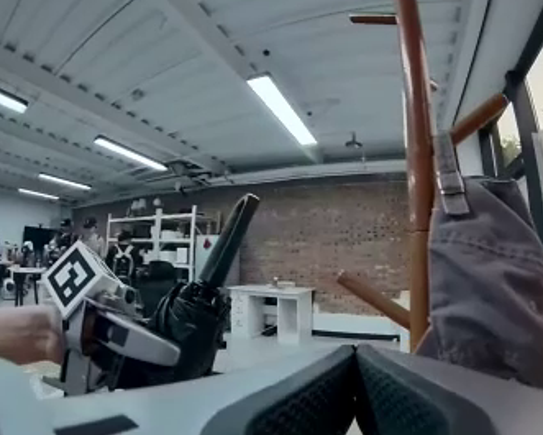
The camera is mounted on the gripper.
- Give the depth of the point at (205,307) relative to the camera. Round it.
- ~0.3 metres
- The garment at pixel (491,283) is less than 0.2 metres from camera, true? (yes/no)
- yes
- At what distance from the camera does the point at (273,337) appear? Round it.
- ~3.6 metres
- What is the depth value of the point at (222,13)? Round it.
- ~1.6 metres
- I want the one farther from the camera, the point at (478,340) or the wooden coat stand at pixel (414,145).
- the wooden coat stand at pixel (414,145)
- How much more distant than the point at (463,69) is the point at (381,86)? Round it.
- ~0.8 metres
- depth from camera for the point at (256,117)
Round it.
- ~3.1 metres
